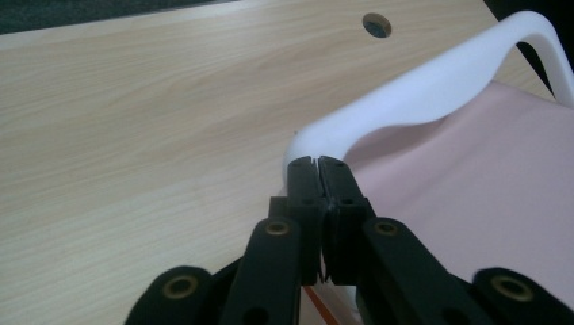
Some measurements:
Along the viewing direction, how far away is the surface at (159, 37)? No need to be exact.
36 cm.
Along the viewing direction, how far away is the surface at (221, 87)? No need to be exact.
35 cm.
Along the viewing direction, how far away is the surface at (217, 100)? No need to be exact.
35 cm.
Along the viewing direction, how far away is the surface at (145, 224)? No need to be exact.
29 cm.
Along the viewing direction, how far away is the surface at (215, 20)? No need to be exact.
38 cm.
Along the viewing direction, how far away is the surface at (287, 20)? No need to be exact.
41 cm.
